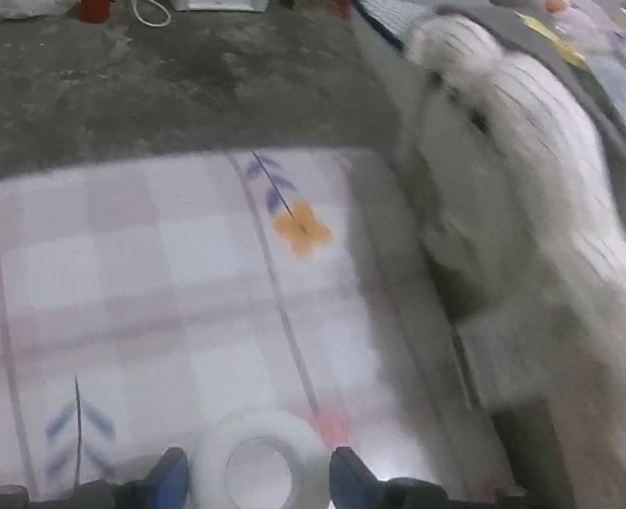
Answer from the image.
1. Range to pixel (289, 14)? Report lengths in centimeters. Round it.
136 cm
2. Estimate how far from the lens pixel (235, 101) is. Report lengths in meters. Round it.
1.04 m
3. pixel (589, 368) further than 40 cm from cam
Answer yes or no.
no
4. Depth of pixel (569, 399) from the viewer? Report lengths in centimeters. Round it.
22 cm
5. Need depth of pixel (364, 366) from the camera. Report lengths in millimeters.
268 mm
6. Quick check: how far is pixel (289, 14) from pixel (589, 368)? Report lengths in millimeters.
1402 mm
